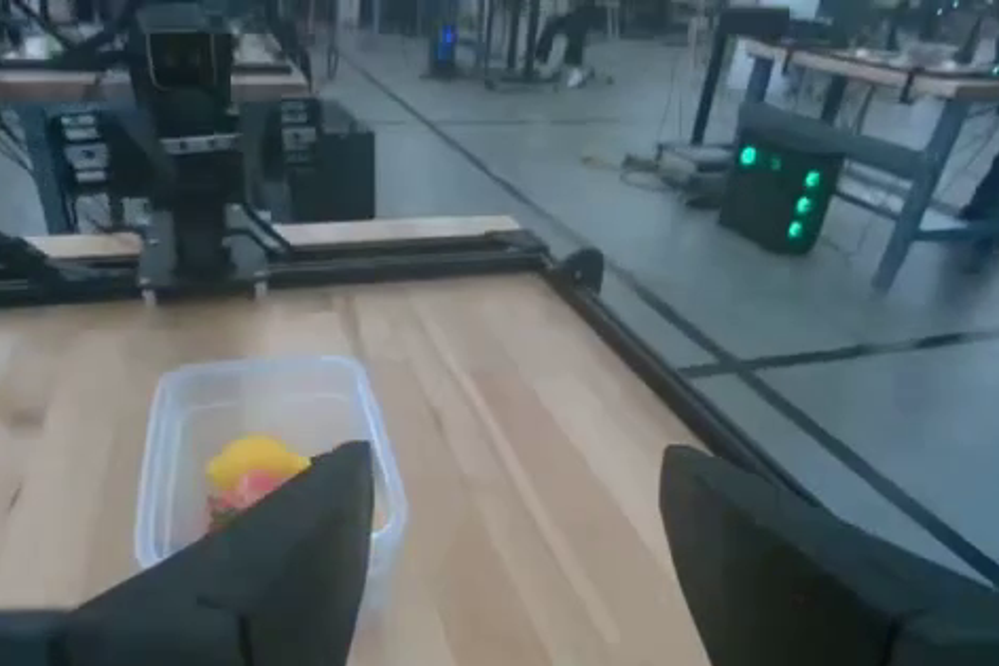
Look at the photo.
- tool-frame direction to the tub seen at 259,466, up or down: down
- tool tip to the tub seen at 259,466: 34 centimetres
